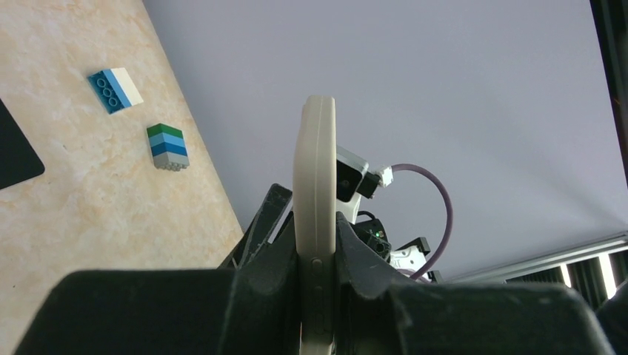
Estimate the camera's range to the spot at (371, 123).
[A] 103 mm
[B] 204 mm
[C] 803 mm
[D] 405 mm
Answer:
C
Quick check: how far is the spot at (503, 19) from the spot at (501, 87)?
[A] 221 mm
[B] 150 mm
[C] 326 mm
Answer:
B
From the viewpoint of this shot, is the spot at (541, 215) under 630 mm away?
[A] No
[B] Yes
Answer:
A
